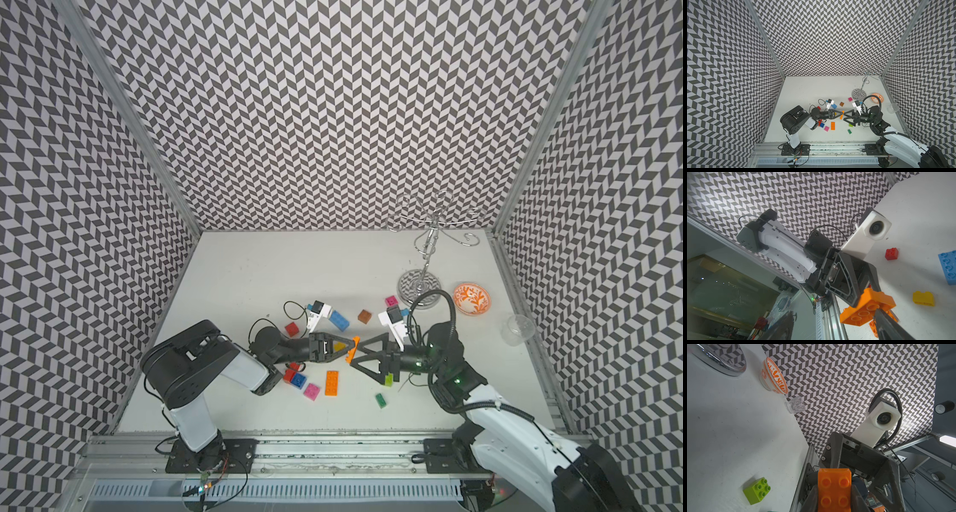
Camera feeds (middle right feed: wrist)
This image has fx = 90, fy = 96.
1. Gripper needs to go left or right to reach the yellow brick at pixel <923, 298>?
Right.
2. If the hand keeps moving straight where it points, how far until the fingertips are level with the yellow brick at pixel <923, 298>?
7.6 cm.
